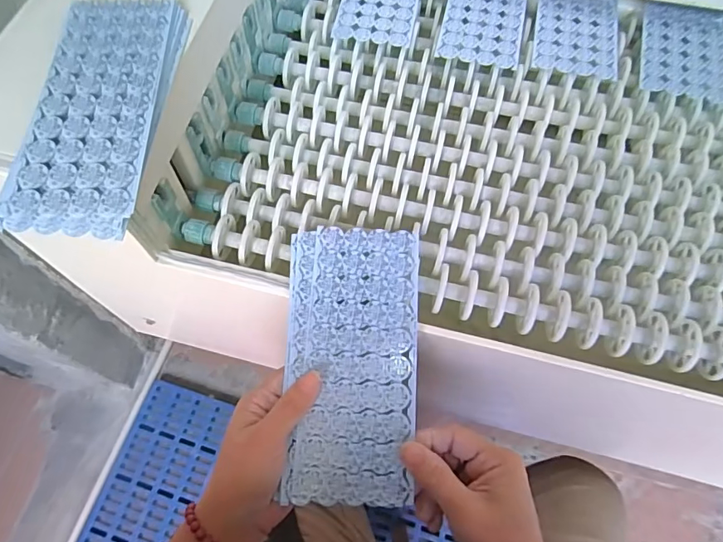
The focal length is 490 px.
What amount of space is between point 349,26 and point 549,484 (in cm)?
66.2

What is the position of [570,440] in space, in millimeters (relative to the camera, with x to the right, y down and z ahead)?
(272, 221, 656)

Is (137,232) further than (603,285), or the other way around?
(603,285)

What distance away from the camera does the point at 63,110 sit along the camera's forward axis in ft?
1.071

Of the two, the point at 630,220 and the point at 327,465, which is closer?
the point at 327,465

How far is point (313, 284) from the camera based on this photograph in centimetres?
38.0

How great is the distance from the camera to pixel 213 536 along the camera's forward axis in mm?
315

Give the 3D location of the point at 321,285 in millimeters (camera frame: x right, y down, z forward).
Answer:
(-32, 12, 380)

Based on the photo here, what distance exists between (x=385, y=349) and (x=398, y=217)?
12.4 cm

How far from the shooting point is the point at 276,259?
42.1cm

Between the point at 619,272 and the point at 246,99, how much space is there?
39.0cm

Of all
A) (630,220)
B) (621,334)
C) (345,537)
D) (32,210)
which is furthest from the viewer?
(345,537)

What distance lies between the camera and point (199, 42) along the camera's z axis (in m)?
0.387

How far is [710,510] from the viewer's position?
120.9 cm

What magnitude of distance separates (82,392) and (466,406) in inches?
41.45

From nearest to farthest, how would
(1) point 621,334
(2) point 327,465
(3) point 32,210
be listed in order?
(3) point 32,210 → (2) point 327,465 → (1) point 621,334

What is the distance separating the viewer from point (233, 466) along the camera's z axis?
1.045ft

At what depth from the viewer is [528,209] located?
0.439 m

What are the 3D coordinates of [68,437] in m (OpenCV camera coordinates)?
(-0.755, 0.429, 1.220)

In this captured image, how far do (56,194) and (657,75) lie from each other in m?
0.546

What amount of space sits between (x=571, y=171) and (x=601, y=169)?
0.027 m

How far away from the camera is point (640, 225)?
43.8cm

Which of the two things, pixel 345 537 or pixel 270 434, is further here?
pixel 345 537
